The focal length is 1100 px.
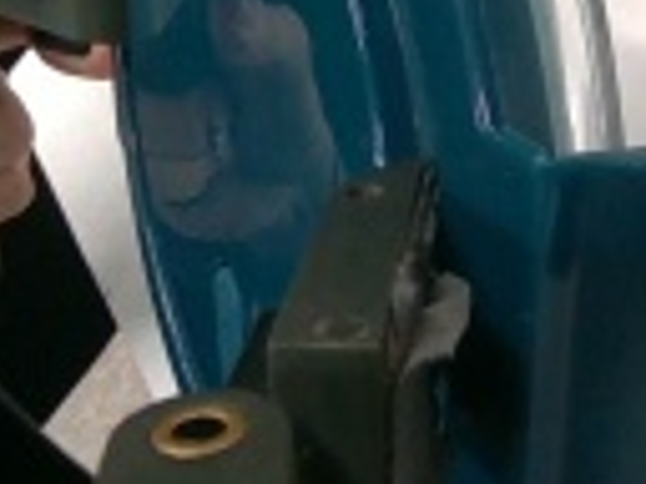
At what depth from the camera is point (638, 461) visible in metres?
0.09

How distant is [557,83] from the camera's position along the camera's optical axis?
8.8 cm

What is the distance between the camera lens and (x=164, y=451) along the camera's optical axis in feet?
0.22

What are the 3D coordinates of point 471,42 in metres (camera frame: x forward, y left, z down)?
(0.087, -0.012, -0.016)

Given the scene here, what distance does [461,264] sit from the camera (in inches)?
3.61

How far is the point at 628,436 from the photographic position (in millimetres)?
86

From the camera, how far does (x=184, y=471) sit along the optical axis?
0.07 metres

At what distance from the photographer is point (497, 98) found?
87 mm

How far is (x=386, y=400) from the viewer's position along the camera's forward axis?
0.228 ft

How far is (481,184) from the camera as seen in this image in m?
0.09

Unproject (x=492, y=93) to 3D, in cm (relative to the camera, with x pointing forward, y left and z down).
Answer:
(8.7, -1.4, -1.2)
